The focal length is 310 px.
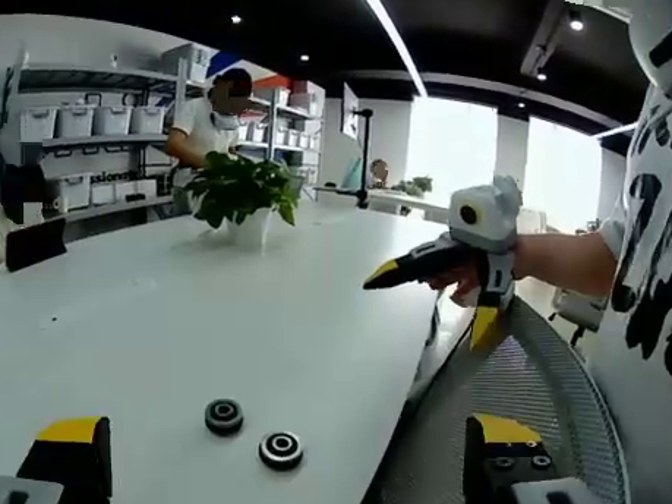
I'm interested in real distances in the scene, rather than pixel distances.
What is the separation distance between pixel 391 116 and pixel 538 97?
274.9 cm

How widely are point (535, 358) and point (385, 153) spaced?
5636mm

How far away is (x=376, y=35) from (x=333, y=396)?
4.950 m

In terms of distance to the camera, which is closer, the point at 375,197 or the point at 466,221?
the point at 466,221

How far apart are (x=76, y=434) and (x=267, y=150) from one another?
12.821 feet

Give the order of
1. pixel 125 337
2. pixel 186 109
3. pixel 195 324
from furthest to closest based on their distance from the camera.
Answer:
pixel 186 109
pixel 195 324
pixel 125 337

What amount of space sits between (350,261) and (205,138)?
3.906 ft

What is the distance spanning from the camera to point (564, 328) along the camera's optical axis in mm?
2080

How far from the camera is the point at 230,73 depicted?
4.795 feet

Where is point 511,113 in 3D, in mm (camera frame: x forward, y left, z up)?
(4509, -3180, 2506)

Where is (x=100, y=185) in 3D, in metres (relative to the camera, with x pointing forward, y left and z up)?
(1.954, 1.883, 0.599)

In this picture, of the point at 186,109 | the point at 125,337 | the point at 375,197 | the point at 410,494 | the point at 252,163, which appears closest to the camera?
the point at 410,494

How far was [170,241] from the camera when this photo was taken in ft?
3.109

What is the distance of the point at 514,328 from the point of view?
0.274 metres

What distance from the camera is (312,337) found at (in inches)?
19.46

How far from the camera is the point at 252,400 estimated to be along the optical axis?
0.335m

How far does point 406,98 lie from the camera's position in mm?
5210

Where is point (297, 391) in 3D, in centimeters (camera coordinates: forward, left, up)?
(36.2, 4.6, -17.6)

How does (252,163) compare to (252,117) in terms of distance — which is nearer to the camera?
(252,163)

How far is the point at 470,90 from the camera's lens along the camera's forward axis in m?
4.663

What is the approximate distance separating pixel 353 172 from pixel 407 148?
3.531 meters

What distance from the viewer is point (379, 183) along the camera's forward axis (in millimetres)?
4614

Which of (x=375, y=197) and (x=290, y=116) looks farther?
(x=290, y=116)
